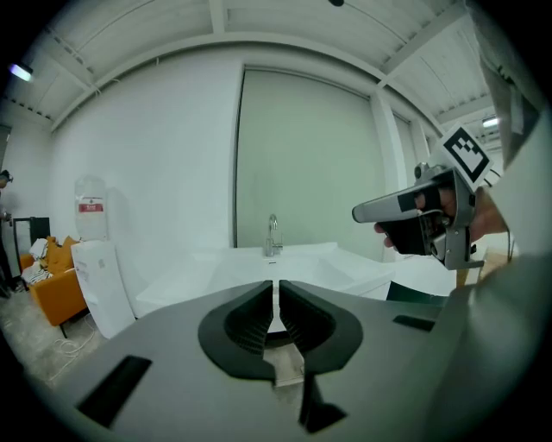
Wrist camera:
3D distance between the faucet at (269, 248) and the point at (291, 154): 749 mm.
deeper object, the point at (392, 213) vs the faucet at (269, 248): The faucet at (269, 248).
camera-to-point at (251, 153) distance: 937 mm.
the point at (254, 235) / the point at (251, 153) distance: 634 mm.
